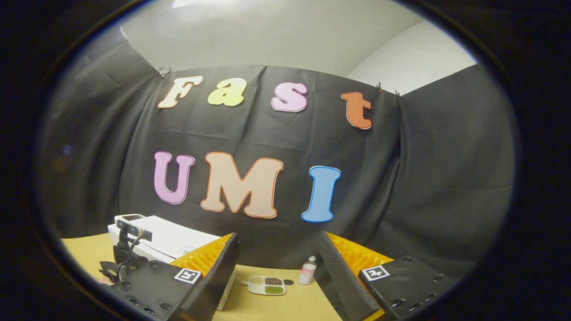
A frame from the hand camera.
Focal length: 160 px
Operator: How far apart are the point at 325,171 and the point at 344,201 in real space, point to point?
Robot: 21 cm
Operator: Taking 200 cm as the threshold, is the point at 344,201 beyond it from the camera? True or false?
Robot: false
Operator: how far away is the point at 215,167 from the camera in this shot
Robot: 70 cm
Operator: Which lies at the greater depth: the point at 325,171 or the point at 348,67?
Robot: the point at 348,67
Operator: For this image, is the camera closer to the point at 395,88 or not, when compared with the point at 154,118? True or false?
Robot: false
